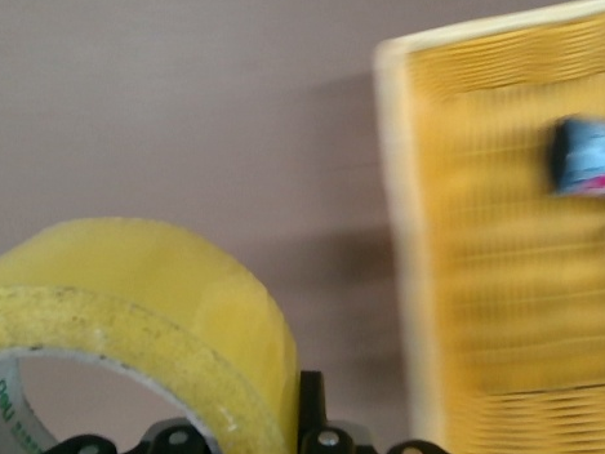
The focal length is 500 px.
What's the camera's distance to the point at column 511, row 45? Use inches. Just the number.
10.7
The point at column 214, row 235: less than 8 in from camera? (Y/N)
N
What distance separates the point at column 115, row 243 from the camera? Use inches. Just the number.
4.8
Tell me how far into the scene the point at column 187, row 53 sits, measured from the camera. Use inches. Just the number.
12.9
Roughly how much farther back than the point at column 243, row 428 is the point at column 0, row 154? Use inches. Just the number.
9.5
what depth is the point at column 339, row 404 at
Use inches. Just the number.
14.2
